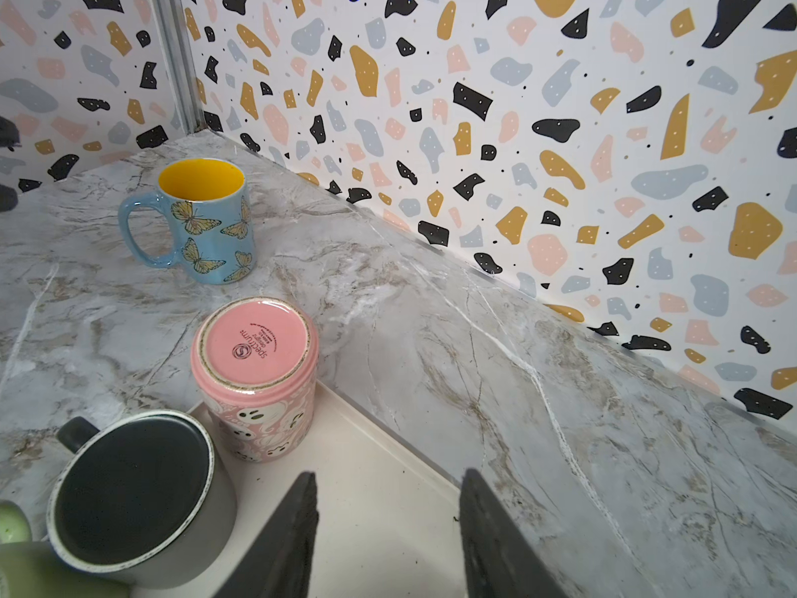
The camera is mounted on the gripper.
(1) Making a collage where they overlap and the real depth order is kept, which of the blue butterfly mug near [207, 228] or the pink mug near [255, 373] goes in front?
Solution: the pink mug
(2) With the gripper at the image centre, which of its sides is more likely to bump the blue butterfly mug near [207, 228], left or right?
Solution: left
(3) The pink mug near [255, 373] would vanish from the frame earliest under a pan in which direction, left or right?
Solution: right
